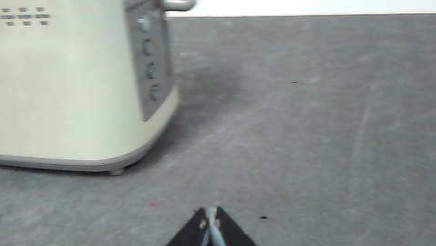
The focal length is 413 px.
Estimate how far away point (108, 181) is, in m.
0.364
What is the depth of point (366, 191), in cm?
32.7
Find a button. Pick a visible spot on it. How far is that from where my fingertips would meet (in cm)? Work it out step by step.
Where the fingertips would meet: pixel (214, 237), depth ≈ 12.3 cm
Button: pixel (178, 1), depth ≈ 35.2 cm
Forward = object depth − fingertip depth = 35.2 − 12.3 = 22.9 cm
Right of the fingertips ≈ -2.9 cm
Down from the fingertips ≈ -14.5 cm
Straight-line distance = √(forward² + right² + down²) = √(22.9² + (-2.9)² + (-14.5)²) = 27.3 cm
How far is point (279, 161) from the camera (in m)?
0.370
